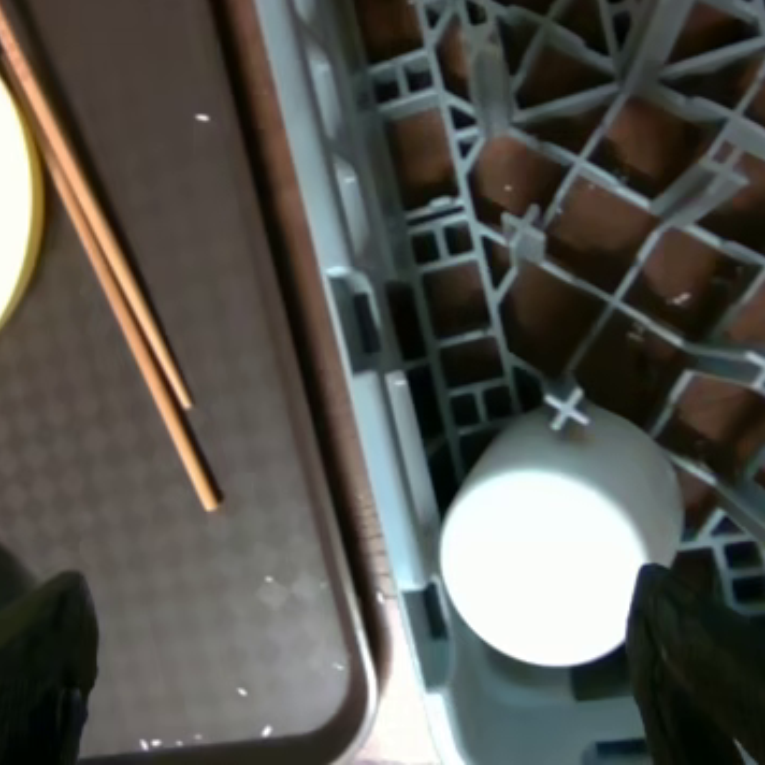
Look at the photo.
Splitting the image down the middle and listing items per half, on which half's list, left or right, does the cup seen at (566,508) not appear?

Left

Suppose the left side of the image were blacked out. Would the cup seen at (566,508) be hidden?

No

